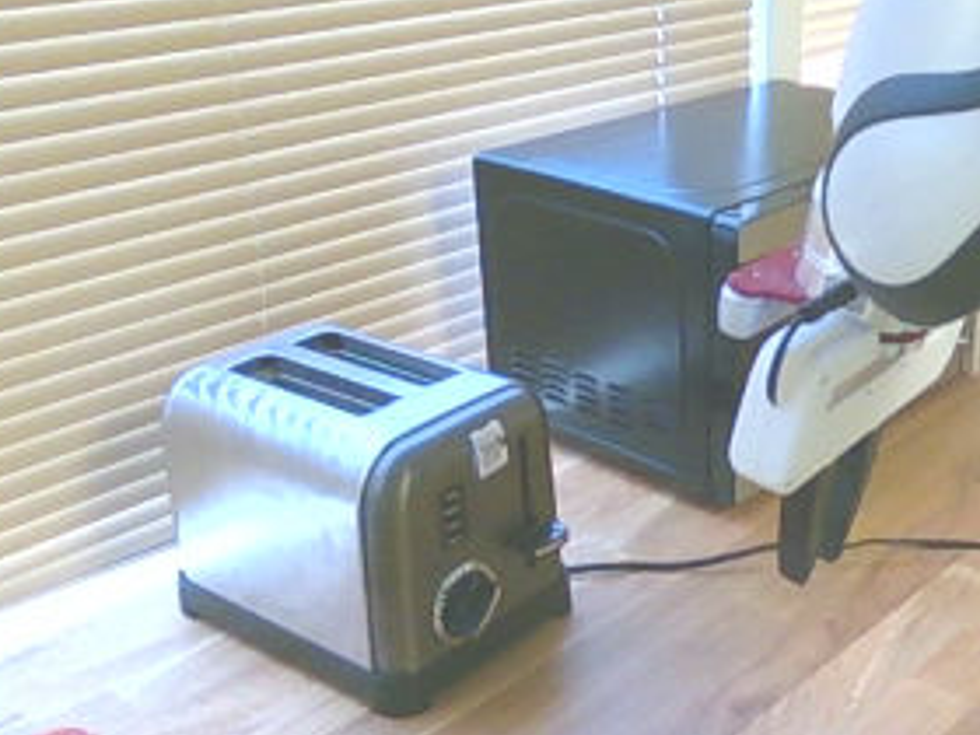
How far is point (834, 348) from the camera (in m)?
0.682
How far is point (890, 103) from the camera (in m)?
0.556
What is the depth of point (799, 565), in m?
0.803
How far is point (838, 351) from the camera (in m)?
0.683
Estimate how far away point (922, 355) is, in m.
0.785
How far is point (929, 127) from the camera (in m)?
0.539
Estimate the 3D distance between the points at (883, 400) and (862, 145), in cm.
22.5
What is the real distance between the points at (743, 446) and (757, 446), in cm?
0.8
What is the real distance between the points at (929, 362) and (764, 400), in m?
0.157
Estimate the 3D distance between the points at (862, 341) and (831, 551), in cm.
16.9
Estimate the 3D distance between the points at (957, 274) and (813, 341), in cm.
14.4
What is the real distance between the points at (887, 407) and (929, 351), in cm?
4.6
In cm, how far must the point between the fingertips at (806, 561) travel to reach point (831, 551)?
1.6
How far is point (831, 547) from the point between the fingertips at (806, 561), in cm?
1.7
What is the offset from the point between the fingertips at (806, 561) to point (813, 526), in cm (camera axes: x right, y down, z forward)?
0.0, -2.2, -4.7
